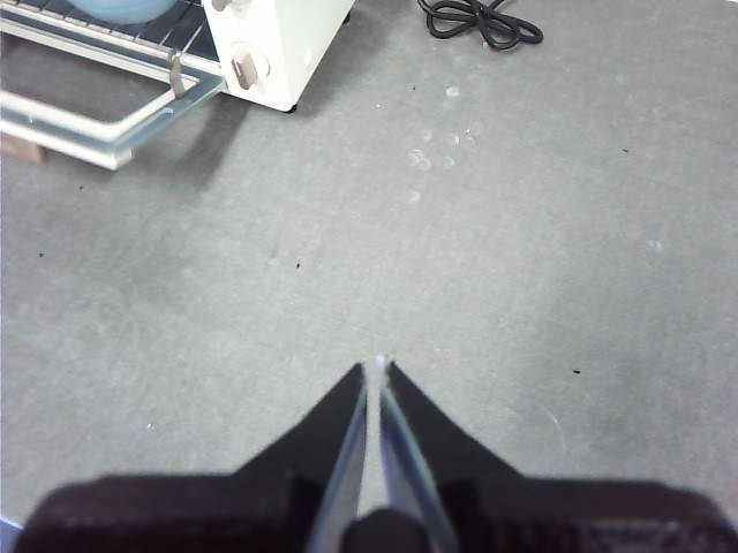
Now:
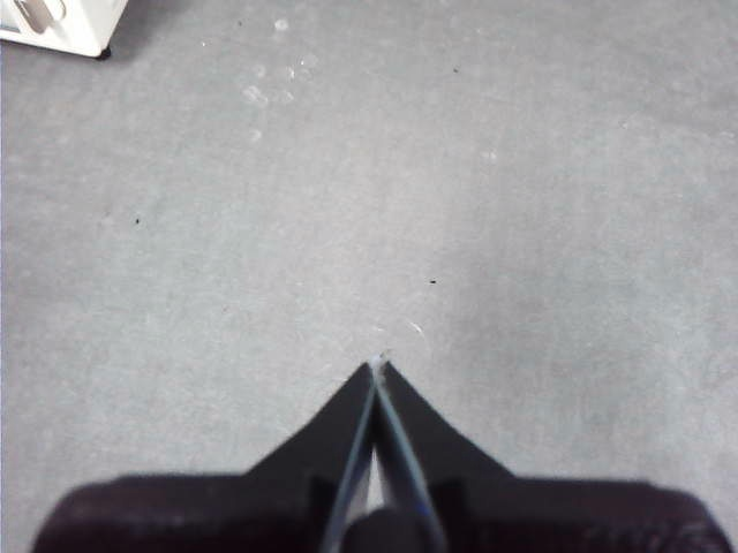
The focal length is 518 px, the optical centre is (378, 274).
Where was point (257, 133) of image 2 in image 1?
[416, 194]
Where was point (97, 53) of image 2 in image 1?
[288, 108]
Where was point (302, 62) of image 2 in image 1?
[468, 130]
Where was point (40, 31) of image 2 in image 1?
[246, 87]
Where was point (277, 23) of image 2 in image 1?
[448, 90]
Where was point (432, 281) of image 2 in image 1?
[576, 371]
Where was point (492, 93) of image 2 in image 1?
[664, 178]
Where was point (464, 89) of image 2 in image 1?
[633, 170]
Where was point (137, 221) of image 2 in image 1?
[298, 266]
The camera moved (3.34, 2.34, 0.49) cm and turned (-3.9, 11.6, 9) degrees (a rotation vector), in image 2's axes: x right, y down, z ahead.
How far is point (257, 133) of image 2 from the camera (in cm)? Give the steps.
Same point in image 1: (416, 194)
Lens distortion: small
Without the rotation = (416, 194) rotated by (3.9, -11.6, -9) degrees = (295, 160)
Disparity in x = 295 - 257 = 38 px
Pixels from centre = 295 - 378 = -83 px
Depth = (focal length * move right - pixels from centre * move ahead) / disparity = (518 * 3.34 - (-83) * 0.49) / 38 = (1730.12 - (-40.67)) / 38 = 1770.79 / 38 = 46.6 cm
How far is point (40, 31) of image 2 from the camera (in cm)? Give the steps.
Same point in image 1: (246, 87)
Lens distortion: small
Without the rotation = (246, 87) rotated by (3.9, -11.6, -9) degrees = (86, 63)
Disparity in x = 86 - 40 = 46 px
Pixels from centre = 86 - 378 = -292 px
Depth = (focal length * move right - pixels from centre * move ahead) / disparity = (518 * 3.34 - (-292) * 0.49) / 46 = (1730.12 - (-143.08)) / 46 = 1873.2 / 46 = 40.7 cm
